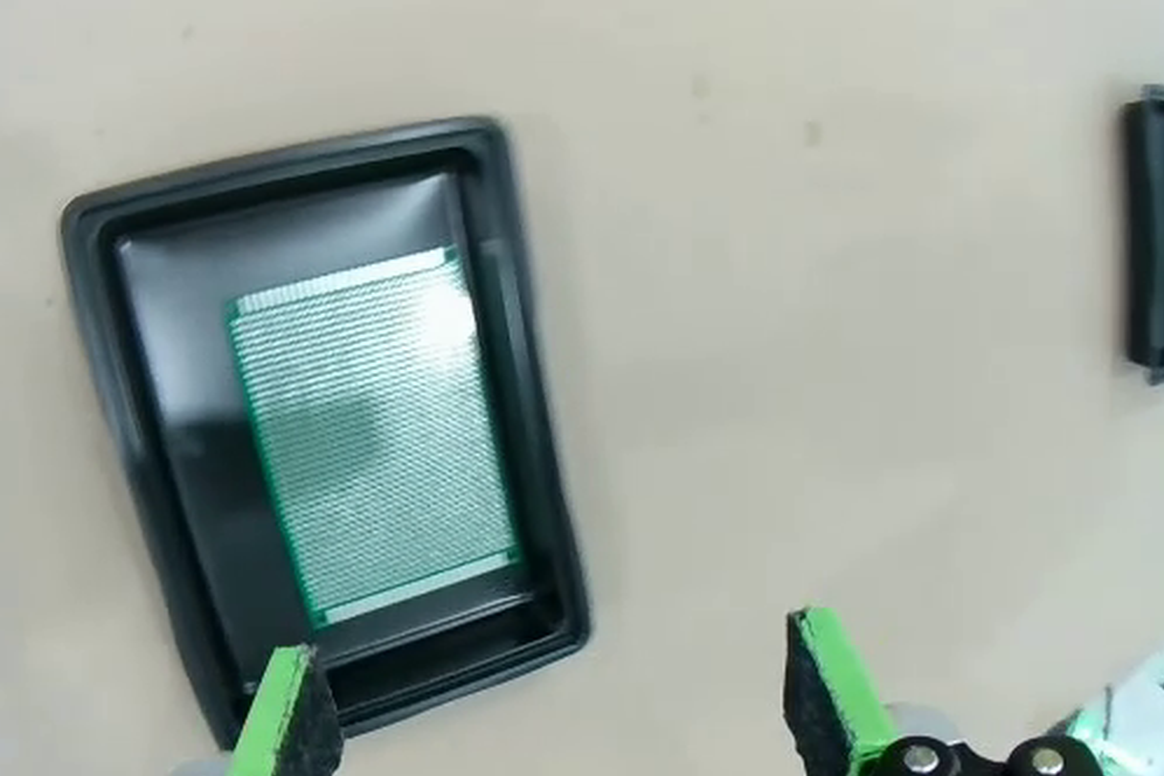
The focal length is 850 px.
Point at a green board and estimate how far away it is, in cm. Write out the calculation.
Location: (358, 361)
Edge pixels: (265, 465), (489, 408)
Size in the image = sqrt((489 - 265)^2 + (465 - 408)^2) = 231 px
Physical size ≈ 8.0 cm
Distance from the camera = focal length * physical size / size in the image = 850 * 8.0 / 231 = 29.4 cm
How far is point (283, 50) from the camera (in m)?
0.247
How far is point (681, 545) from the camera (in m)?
0.342
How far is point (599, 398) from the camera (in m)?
0.316
